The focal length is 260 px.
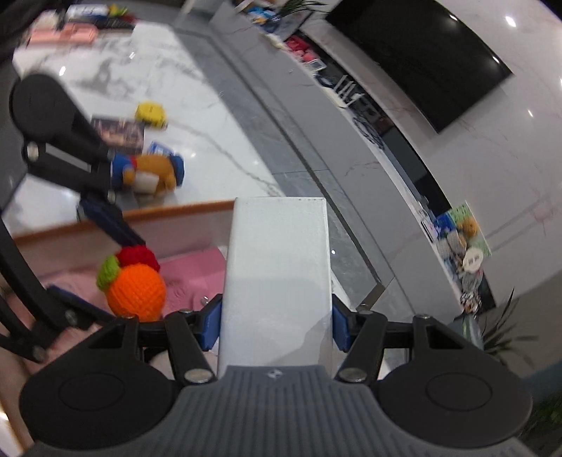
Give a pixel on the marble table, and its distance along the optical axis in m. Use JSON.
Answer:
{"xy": [211, 116], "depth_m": 0.464}

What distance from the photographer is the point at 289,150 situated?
1430 mm

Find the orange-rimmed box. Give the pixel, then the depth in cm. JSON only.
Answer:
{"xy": [183, 209], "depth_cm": 20.3}

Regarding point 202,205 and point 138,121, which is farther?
point 138,121

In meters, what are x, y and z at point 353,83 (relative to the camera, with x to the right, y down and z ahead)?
(0.519, -1.030, 1.512)

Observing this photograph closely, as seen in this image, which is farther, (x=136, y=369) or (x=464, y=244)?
(x=464, y=244)

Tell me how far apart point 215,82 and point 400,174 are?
4.239ft

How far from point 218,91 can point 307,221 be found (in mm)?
1486

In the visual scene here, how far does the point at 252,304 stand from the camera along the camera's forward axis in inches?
4.87

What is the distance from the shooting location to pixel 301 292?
12.7cm

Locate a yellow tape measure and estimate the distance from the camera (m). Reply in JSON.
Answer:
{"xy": [151, 113], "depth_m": 0.346}

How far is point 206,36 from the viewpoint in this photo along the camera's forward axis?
1.70 metres

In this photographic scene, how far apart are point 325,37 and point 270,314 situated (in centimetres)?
214.3

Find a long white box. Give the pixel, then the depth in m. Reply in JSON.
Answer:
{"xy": [278, 267], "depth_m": 0.134}

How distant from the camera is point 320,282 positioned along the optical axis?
13.0 centimetres

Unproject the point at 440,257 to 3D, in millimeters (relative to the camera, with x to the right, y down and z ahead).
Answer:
(947, 118, 1310)

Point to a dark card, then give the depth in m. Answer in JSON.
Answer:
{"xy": [119, 132], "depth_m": 0.288}

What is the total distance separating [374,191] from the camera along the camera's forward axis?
1.44 meters

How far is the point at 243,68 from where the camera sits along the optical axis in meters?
1.71

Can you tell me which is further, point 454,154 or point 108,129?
point 454,154

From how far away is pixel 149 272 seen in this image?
147 millimetres

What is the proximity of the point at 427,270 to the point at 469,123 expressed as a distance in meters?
0.92
